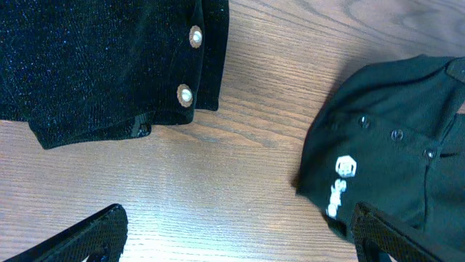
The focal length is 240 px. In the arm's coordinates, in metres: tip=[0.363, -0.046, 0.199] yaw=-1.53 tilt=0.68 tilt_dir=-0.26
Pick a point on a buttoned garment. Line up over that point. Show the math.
Buttoned garment: pixel (95, 65)
Spot straight below the gripper: (194, 188)
Error right in the picture ~ -0.114 m
Error up in the picture ~ 0.129 m
Picture right, in the arm's axes = (cos(yaw), sin(yaw)) = (cos(-1.53), sin(-1.53)) = (0.041, -0.999)
Picture up, in the arm's axes = (-sin(yaw), cos(yaw)) = (0.999, 0.041)
Move = error right * picture right + error up * picture up = -0.114 * (0.041, -0.999) + 0.129 * (0.999, 0.041) = (0.124, 0.119) m
Goal = tip + move = (0.363, -0.046) + (0.124, 0.119) = (0.487, 0.073) m
Distance to move = sqrt(0.124**2 + 0.119**2) = 0.172 m
Already lined up (within 0.02 m)? 0.172 >= 0.02, so no
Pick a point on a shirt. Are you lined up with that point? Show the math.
Shirt: pixel (393, 145)
Spot straight below the gripper: (194, 188)
Error right in the picture ~ 0.233 m
Error up in the picture ~ 0.055 m
Picture right, in the arm's axes = (cos(yaw), sin(yaw)) = (cos(-1.53), sin(-1.53)) = (0.041, -0.999)
Picture up, in the arm's axes = (-sin(yaw), cos(yaw)) = (0.999, 0.041)
Move = error right * picture right + error up * picture up = 0.233 * (0.041, -0.999) + 0.055 * (0.999, 0.041) = (0.064, -0.231) m
Goal = tip + move = (0.363, -0.046) + (0.064, -0.231) = (0.427, -0.277) m
Distance to move = sqrt(0.064**2 + (-0.231)**2) = 0.240 m
Lined up (within 0.02 m)? 0.240 >= 0.02, so no
